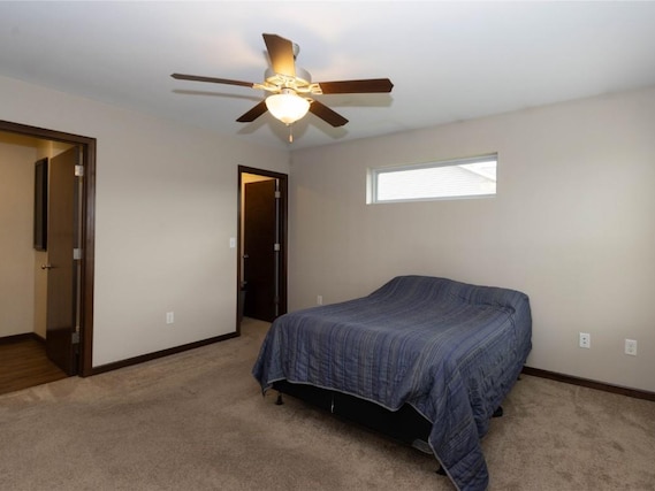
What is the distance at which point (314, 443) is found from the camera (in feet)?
7.32

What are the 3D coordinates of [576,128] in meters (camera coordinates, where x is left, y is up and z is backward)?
(-2.08, 0.98, -3.03)

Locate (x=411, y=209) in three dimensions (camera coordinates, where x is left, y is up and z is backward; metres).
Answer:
(-0.91, 0.38, -4.00)

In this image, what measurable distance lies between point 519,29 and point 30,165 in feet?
16.7

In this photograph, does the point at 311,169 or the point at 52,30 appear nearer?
the point at 52,30

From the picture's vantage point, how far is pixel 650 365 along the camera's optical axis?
273 cm

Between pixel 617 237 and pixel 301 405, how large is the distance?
2768 mm

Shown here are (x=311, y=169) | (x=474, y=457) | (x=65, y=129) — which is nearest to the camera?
(x=474, y=457)

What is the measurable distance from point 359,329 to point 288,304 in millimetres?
2940

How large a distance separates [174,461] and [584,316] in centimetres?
316

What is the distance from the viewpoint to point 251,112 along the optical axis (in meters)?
2.50

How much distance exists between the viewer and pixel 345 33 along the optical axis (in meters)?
2.14

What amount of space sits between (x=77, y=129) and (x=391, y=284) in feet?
10.2

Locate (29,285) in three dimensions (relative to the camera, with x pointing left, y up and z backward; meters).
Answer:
(3.46, -0.47, -4.46)

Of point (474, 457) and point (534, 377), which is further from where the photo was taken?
point (534, 377)

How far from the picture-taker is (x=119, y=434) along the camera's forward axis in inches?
92.4

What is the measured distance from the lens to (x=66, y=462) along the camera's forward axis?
6.78 ft

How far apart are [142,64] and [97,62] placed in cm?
29

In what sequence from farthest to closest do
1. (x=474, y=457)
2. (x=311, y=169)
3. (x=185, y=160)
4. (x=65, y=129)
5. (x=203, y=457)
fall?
(x=311, y=169), (x=185, y=160), (x=65, y=129), (x=203, y=457), (x=474, y=457)

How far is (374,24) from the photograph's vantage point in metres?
2.04

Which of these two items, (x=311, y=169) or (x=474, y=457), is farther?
(x=311, y=169)

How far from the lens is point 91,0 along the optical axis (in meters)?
1.91

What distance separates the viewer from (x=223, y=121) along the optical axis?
12.7ft
